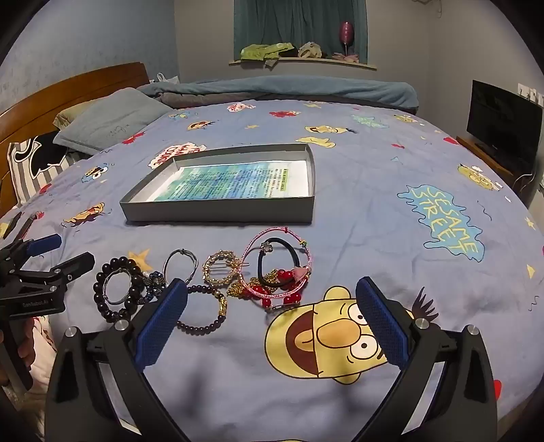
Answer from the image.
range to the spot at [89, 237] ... 25.3 centimeters
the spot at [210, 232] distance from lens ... 24.8 centimeters
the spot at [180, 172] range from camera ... 41.1 centimeters
